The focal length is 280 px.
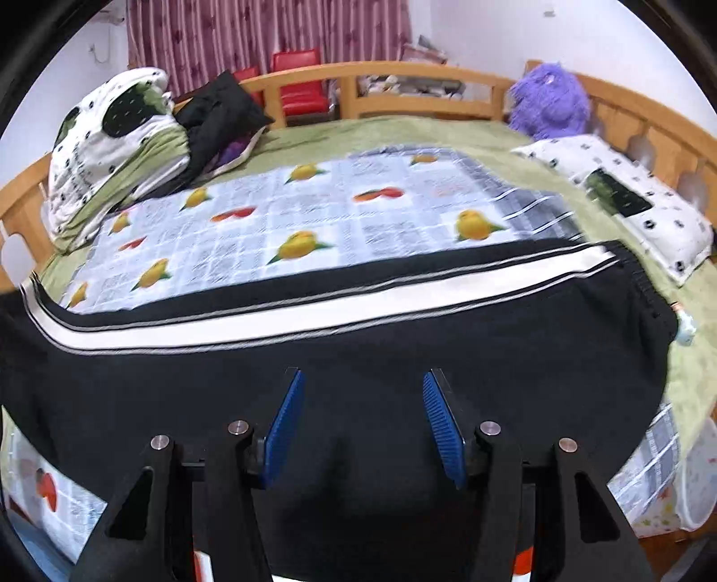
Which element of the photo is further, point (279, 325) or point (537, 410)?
point (279, 325)

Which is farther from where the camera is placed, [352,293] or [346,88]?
[346,88]

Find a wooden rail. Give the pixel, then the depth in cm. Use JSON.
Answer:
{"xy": [403, 74], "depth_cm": 75.3}

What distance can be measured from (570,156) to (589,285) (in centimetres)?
63.4

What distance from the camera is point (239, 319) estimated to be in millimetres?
250

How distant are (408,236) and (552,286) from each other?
0.630ft

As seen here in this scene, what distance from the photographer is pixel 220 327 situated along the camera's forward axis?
0.245 metres

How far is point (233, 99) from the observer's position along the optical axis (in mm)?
551

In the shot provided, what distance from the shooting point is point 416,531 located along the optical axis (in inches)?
5.20

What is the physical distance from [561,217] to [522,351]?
261 millimetres

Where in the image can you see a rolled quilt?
(103,152)

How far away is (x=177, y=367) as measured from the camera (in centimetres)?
21.9

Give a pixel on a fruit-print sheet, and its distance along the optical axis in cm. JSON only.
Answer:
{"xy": [314, 215], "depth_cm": 39.7}

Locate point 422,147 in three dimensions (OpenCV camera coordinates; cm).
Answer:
(13.4, -35.9, 55.0)

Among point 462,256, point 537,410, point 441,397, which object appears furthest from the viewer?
point 462,256

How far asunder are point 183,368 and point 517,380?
29.9cm

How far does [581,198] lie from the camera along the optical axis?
47.3cm

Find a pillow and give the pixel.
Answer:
(628,197)

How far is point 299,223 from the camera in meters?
0.386

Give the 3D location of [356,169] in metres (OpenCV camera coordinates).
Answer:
(-0.015, -0.262, 0.492)

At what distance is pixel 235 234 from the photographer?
0.378 metres
